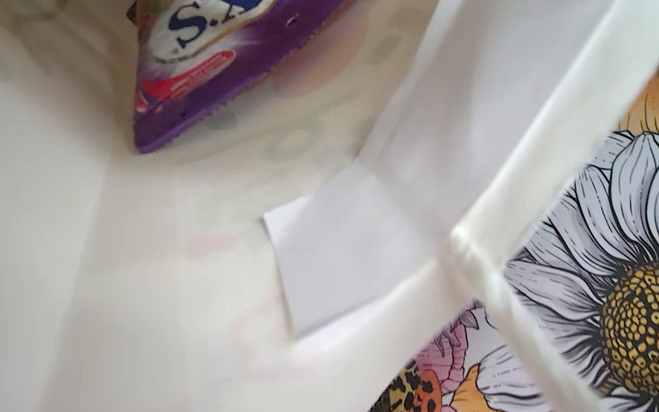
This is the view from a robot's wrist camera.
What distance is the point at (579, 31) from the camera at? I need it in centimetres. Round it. 7cm
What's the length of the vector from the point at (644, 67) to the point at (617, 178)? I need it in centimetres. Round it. 47cm
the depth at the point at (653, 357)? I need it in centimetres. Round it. 38cm
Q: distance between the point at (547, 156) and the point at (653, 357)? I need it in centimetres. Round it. 41cm
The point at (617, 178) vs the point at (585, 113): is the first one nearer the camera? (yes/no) No
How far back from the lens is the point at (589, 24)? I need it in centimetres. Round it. 6cm
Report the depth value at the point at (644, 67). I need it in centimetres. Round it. 6cm
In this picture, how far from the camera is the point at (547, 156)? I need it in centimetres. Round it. 7cm
